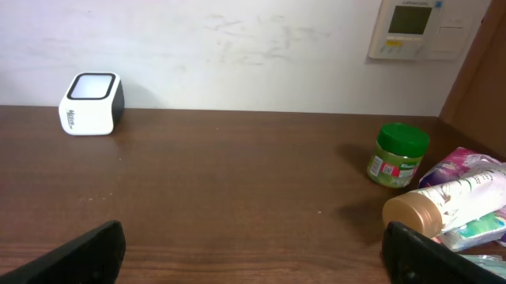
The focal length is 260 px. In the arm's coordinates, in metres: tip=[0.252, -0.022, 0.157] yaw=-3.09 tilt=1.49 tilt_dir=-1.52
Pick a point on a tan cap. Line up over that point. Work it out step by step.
Tan cap: at (409, 209)
Spot straight below the gripper: below the picture
Offset right in the picture ≈ 0.157 m
Offset up in the picture ≈ 0.116 m
Picture right, in the arm's axes = (cos(yaw), sin(yaw)) = (cos(-3.09), sin(-3.09)) = (-0.999, -0.052)
Picture up, in the arm's axes = (-sin(yaw), cos(yaw)) = (0.052, -0.999)
Move = offset right × picture right + offset up × picture up = 0.157 × (-0.999, -0.052) + 0.116 × (0.052, -0.999) = (-0.151, -0.124) m
Target = tip + move = (0.252, -0.022) + (-0.151, -0.124) = (0.101, -0.146) m
Distance to move = √((-0.151)² + (-0.124)²) = 0.195 m
Lined up to begin with (within 0.02 m)? 0.195 ≥ 0.02, so no
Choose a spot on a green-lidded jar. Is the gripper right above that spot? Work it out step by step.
Green-lidded jar: at (403, 141)
Spot straight below the gripper: below the picture
Offset right in the picture ≈ 0.214 m
Offset up in the picture ≈ 0.242 m
Picture right, in the arm's axes = (cos(yaw), sin(yaw)) = (cos(-3.09), sin(-3.09)) = (-0.999, -0.052)
Picture up, in the arm's axes = (-sin(yaw), cos(yaw)) = (0.052, -0.999)
Move = offset right × picture right + offset up × picture up = 0.214 × (-0.999, -0.052) + 0.242 × (0.052, -0.999) = (-0.201, -0.253) m
Target = tip + move = (0.252, -0.022) + (-0.201, -0.253) = (0.051, -0.275) m
Distance to move = √((-0.201)² + (-0.253)²) = 0.323 m
Lined up (within 0.02 m)? 0.323 ≥ 0.02, so no
